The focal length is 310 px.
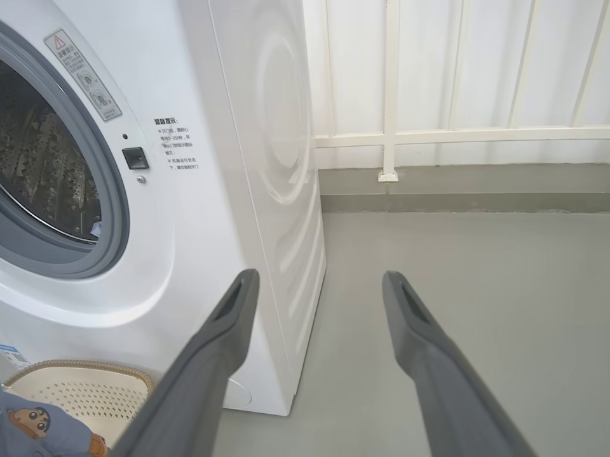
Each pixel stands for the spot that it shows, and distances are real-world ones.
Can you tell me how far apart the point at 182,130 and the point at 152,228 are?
13.8 centimetres

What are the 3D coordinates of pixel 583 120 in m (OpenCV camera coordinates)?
(0.808, -0.315, 0.859)

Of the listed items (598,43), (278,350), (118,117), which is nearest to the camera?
(118,117)

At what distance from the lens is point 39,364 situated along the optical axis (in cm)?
49.4

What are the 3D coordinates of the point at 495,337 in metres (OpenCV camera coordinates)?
(0.348, 0.200, 0.558)

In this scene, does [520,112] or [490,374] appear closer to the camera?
[490,374]

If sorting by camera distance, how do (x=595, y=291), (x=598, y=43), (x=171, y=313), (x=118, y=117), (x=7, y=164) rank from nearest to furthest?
(x=118, y=117)
(x=171, y=313)
(x=7, y=164)
(x=595, y=291)
(x=598, y=43)

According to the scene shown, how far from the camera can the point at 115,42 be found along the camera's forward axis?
22.8 centimetres

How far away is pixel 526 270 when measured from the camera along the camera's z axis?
685 millimetres

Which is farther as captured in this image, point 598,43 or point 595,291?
point 598,43

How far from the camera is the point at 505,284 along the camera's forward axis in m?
0.662

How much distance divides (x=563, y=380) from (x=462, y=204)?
53.6 cm

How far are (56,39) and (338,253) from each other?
68.8 cm

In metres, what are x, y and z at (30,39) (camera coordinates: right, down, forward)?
(-0.236, -0.162, 0.256)

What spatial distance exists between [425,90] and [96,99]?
875 millimetres

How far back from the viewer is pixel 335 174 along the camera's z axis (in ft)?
3.641

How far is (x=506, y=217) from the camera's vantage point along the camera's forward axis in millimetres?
862

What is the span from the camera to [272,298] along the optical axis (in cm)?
39.6

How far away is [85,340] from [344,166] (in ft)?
2.916

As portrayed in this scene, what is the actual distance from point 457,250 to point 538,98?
520mm

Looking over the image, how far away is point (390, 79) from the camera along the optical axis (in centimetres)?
84.9

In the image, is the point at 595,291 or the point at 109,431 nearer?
the point at 109,431

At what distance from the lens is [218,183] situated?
27.7 cm
